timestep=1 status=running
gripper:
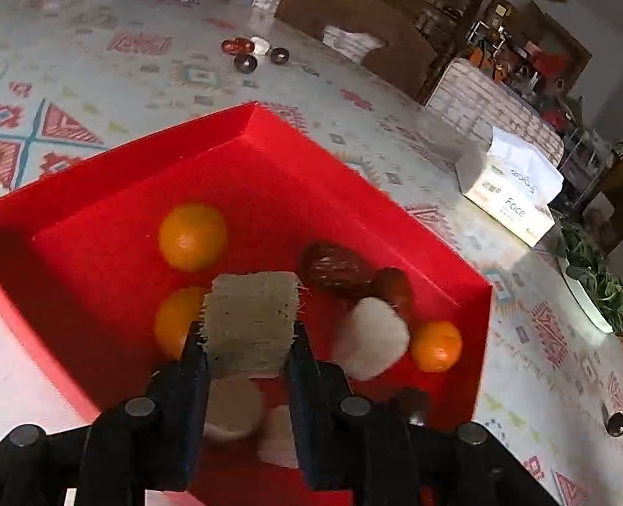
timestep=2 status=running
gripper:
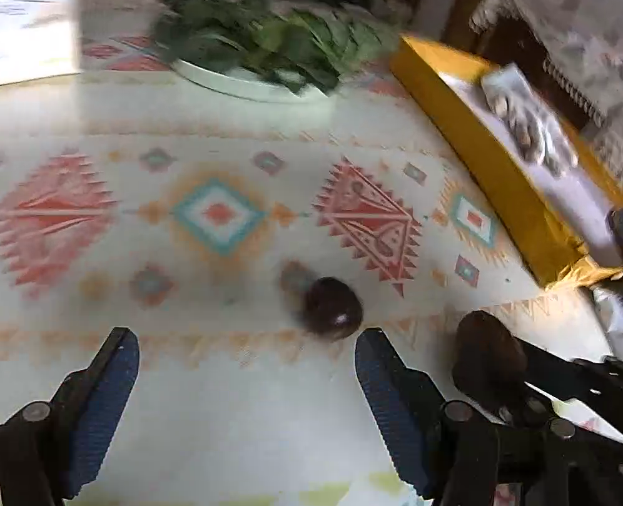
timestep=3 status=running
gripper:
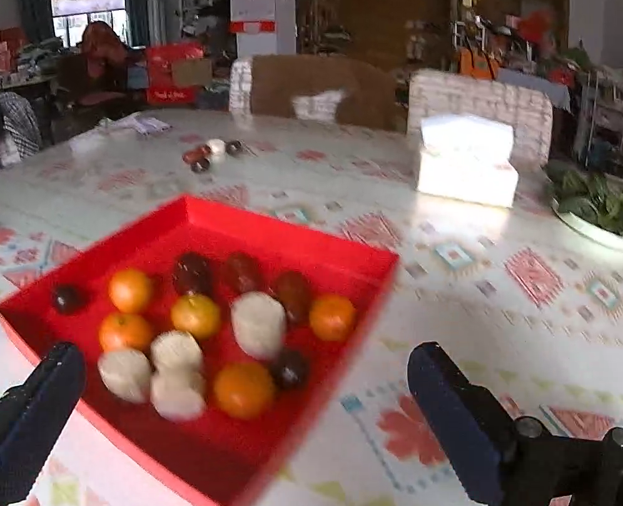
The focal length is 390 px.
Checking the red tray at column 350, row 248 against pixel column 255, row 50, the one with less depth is the red tray at column 350, row 248.
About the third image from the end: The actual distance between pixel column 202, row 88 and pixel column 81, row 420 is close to 31 centimeters.
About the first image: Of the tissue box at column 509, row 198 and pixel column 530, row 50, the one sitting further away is pixel column 530, row 50.
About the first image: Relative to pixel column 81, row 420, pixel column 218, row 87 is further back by 23 centimeters.
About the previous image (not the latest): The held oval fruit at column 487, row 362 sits 16 centimeters from the camera.
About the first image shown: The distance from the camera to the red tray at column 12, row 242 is 14 centimeters.
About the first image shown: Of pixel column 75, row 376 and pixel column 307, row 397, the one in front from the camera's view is pixel column 307, row 397.
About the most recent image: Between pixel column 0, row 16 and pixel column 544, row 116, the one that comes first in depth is pixel column 544, row 116.
